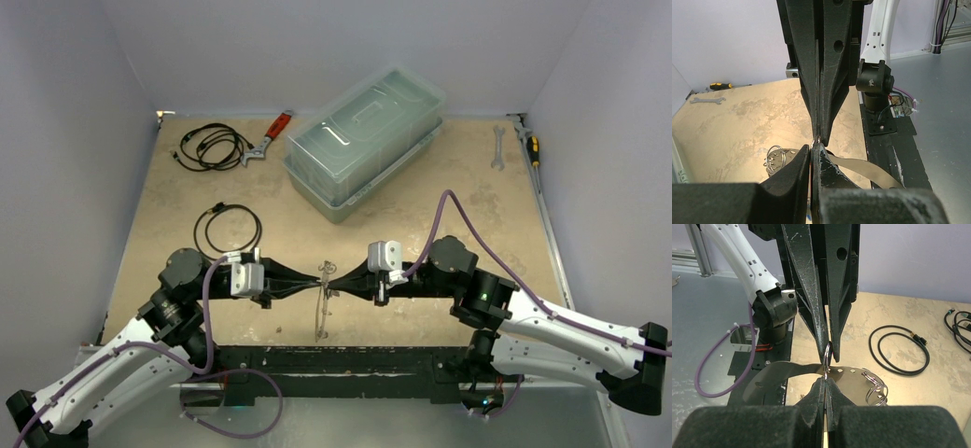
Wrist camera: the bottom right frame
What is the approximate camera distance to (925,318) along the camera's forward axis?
67.3 cm

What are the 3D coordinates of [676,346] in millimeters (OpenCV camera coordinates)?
(-332, 25, 473)

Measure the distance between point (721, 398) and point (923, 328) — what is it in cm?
59.1

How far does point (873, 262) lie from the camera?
2.229 feet

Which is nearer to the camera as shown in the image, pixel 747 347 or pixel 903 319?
pixel 747 347

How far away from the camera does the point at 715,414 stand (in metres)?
0.033

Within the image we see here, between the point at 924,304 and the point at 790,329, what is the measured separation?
19.68 inches

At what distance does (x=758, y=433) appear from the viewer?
0.101 feet

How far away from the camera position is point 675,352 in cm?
46.3

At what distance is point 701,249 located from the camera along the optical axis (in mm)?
618

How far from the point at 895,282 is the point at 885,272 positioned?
64mm

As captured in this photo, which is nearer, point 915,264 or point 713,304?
point 713,304

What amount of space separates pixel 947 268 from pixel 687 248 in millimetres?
957

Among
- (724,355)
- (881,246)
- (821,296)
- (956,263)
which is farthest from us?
(956,263)

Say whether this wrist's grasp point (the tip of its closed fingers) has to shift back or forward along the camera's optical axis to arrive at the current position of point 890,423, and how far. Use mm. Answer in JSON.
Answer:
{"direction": "back", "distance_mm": 116}

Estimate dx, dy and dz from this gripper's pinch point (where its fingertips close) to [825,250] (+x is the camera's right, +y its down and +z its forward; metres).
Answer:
(0.000, -0.093, 0.007)

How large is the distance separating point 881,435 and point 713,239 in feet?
1.602

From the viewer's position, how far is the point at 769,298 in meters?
0.413

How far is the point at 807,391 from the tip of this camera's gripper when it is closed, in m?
0.313

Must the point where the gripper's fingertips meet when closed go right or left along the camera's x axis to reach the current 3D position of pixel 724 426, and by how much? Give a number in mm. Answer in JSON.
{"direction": "left", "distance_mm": 18}

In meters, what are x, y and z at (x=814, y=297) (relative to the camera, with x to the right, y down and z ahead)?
(-0.005, -0.028, 0.150)

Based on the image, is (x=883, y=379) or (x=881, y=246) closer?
(x=883, y=379)

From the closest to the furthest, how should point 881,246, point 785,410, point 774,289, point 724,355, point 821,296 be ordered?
point 785,410
point 821,296
point 774,289
point 724,355
point 881,246

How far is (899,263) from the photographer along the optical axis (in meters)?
0.685

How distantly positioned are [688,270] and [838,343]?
728mm

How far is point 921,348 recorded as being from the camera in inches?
22.53

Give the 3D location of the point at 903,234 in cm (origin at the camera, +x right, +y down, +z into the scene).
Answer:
(25.4, -31.3, 61.5)
